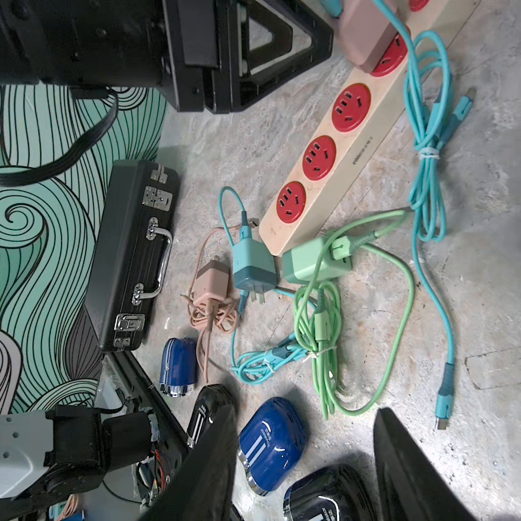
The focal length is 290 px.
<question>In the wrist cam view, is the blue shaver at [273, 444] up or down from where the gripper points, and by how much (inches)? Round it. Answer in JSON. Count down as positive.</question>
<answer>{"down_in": 6}</answer>
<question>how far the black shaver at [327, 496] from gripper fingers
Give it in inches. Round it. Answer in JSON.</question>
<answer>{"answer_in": 6}</answer>
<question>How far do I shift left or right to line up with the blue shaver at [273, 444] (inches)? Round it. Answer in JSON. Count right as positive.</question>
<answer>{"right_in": -1}</answer>
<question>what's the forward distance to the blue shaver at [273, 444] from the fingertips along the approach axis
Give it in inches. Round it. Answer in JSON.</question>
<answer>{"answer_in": 4}</answer>
